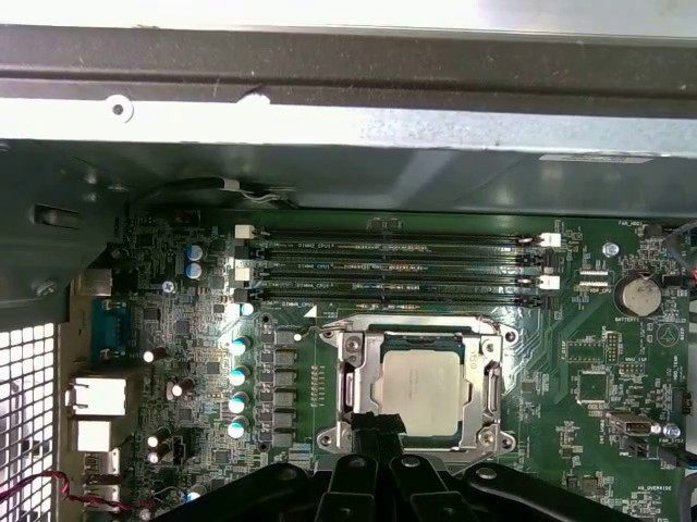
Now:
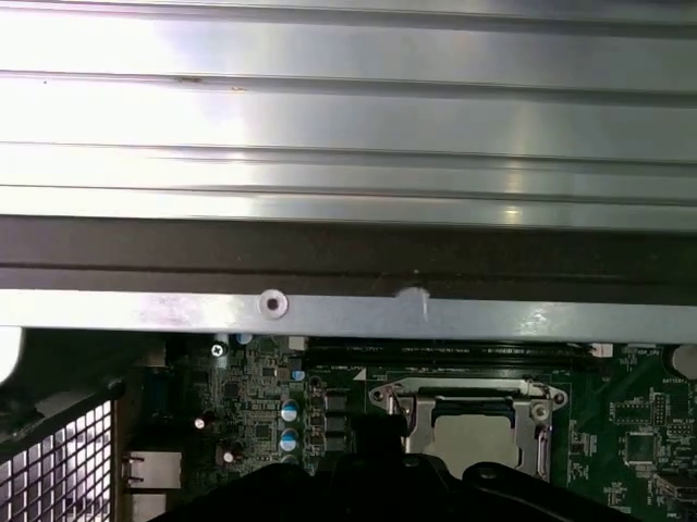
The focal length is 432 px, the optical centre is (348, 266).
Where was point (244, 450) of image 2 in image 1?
[195, 387]
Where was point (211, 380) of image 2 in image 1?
[163, 317]
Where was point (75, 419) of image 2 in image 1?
[9, 330]
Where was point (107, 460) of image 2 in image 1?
[48, 383]
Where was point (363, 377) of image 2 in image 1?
[313, 314]
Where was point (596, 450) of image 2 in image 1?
[548, 389]
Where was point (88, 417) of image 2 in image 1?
[26, 333]
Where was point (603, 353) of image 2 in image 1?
[550, 285]
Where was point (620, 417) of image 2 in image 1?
[572, 355]
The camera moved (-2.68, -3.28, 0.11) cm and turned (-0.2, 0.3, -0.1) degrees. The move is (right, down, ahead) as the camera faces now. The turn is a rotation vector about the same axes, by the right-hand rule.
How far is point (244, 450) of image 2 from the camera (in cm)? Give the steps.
Match in image 1: (195, 387)
Lens distortion: small
With the camera's turn undone = (195, 387) rotated by (0.2, -0.3, 0.1) degrees = (192, 385)
Parallax in y = 385 - 450 = -65 px
Pixels from centre = 385 - 266 = 119 px
Depth = (focal length * move down - pixels from centre * move ahead) / parallax = (432 * (-3.28) - 119 * 0.11) / (-65) = (-1416.96 - 13.09) / (-65) = -1430.05 / (-65) = 22.0 cm
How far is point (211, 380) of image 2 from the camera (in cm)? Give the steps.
Match in image 1: (163, 317)
Lens distortion: small
With the camera's turn undone = (163, 317) rotated by (0.2, -0.3, 0.1) degrees = (160, 315)
Parallax in y = 315 - 380 = -65 px
Pixels from centre = 315 - 266 = 49 px
Depth = (focal length * move down - pixels from centre * move ahead) / parallax = (432 * (-3.28) - 49 * 0.11) / (-65) = (-1416.96 - 5.39) / (-65) = -1422.35 / (-65) = 21.9 cm
